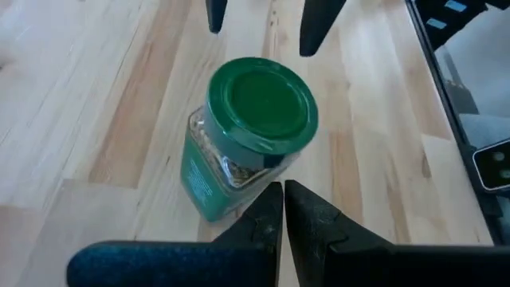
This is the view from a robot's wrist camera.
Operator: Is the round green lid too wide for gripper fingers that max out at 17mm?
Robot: Yep.
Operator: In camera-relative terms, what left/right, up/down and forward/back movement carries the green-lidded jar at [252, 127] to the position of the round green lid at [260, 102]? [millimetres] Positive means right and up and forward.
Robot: [+3, +10, +7]
